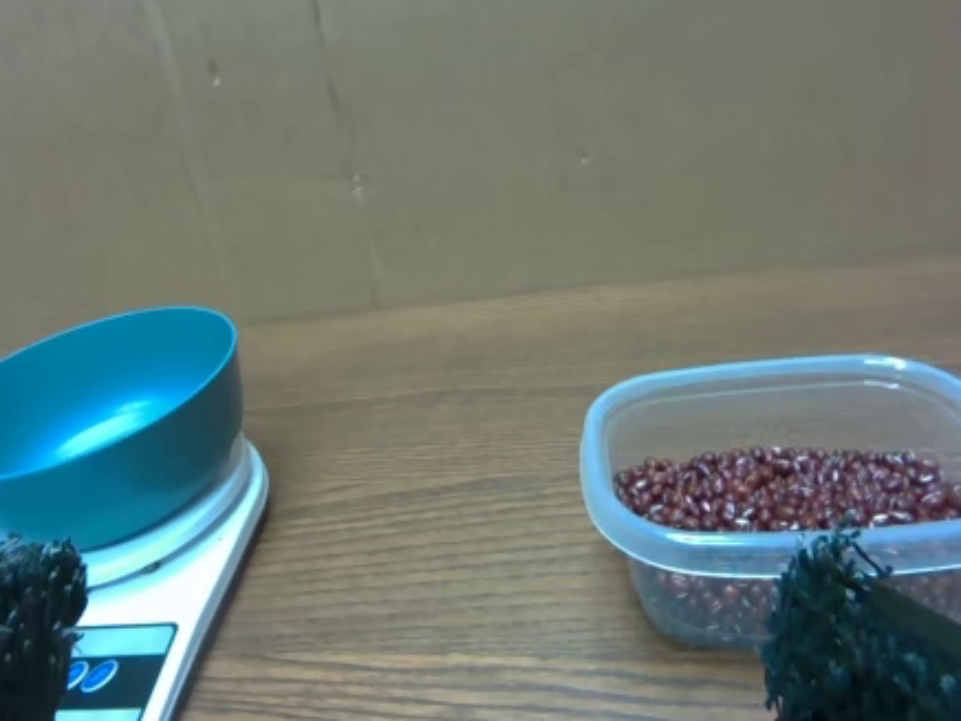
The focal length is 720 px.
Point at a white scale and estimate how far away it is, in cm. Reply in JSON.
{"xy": [159, 576], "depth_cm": 34.6}
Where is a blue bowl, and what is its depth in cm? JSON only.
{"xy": [144, 389], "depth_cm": 45.5}
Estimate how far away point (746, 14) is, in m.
0.515
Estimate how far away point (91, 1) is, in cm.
57.6
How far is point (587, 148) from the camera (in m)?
0.571
